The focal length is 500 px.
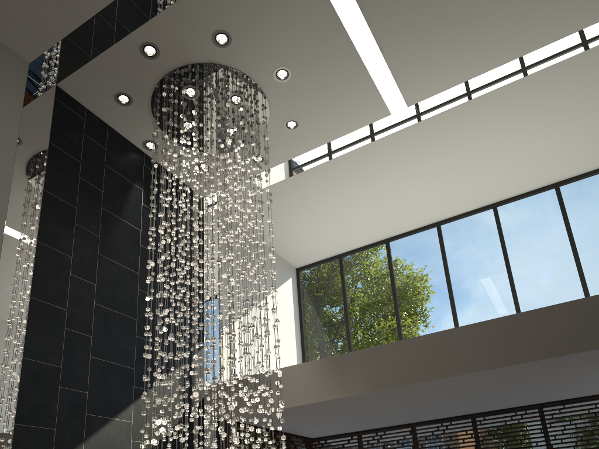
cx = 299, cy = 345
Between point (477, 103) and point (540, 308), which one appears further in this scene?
point (477, 103)

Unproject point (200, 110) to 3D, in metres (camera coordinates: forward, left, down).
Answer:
(5.63, 1.11, -2.62)

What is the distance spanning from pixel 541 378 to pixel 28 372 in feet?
16.3

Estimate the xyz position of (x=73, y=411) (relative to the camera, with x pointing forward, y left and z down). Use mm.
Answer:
(4523, 2027, 595)

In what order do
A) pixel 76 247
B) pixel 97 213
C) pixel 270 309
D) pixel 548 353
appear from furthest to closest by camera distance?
pixel 270 309, pixel 97 213, pixel 76 247, pixel 548 353

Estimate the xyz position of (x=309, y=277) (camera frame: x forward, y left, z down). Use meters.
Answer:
(9.12, -0.17, -1.23)

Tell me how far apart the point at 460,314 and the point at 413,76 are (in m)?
3.44

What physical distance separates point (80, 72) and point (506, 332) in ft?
16.3

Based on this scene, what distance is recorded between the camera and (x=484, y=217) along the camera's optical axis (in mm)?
7758

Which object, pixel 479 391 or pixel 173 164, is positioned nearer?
pixel 479 391

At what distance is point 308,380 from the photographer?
19.2ft

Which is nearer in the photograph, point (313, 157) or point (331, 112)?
point (331, 112)

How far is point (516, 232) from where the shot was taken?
24.4 ft

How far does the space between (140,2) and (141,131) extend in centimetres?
159

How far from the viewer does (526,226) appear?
24.3 ft

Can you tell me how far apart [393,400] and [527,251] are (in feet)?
10.8

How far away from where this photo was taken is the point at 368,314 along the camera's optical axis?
8320mm

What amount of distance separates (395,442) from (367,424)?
0.59 meters

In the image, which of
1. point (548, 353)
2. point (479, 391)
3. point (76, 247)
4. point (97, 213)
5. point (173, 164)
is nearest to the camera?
point (548, 353)

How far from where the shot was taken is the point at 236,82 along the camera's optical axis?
5299 millimetres

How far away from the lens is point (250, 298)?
25.0ft

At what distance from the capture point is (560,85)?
5.63 m

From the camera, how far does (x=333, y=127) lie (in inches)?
236
